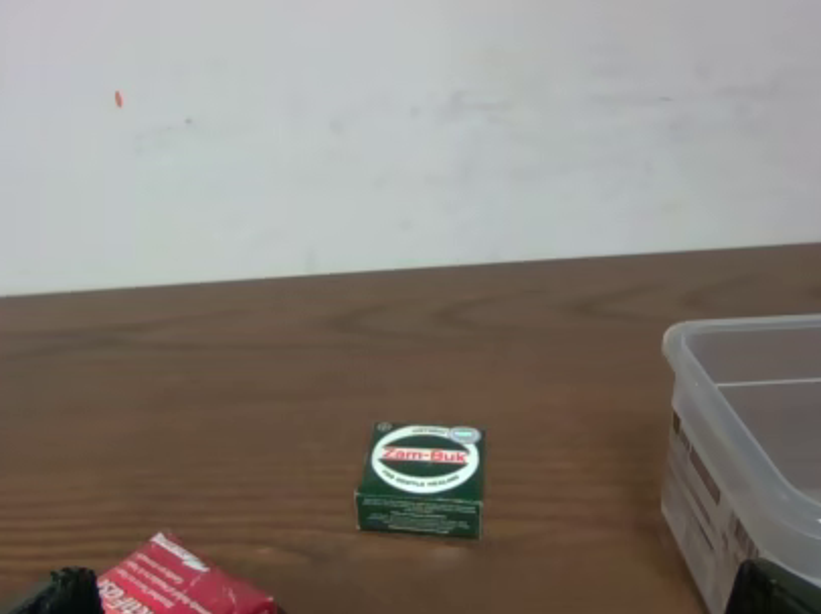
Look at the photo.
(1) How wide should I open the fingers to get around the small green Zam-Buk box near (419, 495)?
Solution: I'd estimate 59 mm.
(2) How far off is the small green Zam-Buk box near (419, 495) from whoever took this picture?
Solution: It's roughly 320 mm from the lens.
